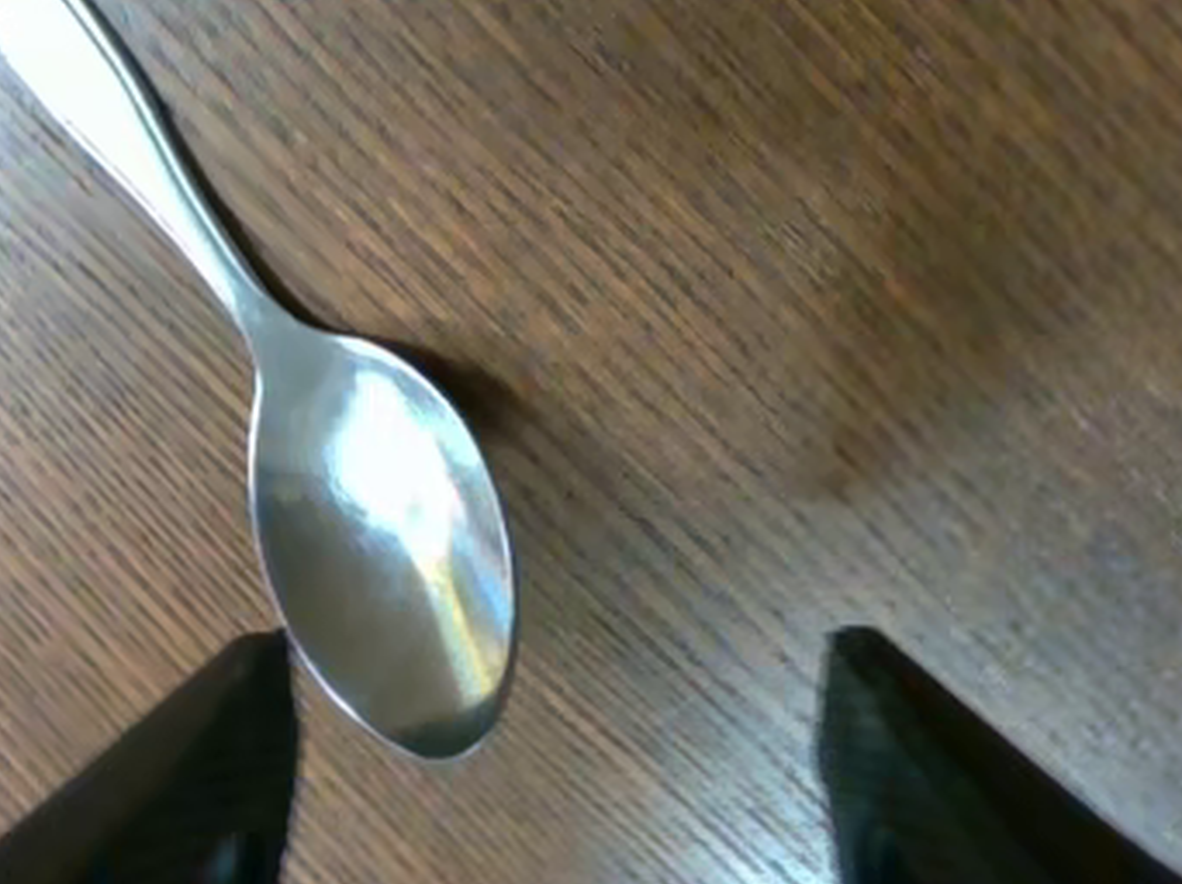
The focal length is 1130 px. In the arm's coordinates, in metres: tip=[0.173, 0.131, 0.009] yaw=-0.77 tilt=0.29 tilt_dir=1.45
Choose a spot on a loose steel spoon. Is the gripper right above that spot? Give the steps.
Loose steel spoon: pixel (381, 550)
Spot straight below the gripper: (596, 575)
Error right in the picture ~ -0.022 m
Error up in the picture ~ 0.001 m
Picture right, in the arm's axes = (cos(yaw), sin(yaw)) = (cos(-0.77), sin(-0.77)) = (0.718, -0.696)
Picture up, in the arm's axes = (-sin(yaw), cos(yaw)) = (0.696, 0.718)
Move = error right * picture right + error up * picture up = -0.022 * (0.718, -0.696) + 0.001 * (0.696, 0.718) = (-0.015, 0.016) m
Target = tip + move = (0.173, 0.131) + (-0.015, 0.016) = (0.158, 0.147) m
Length of the move = sqrt((-0.015)**2 + 0.016**2) = 0.022 m
Lined up (within 0.02 m)? 0.022 >= 0.02, so no
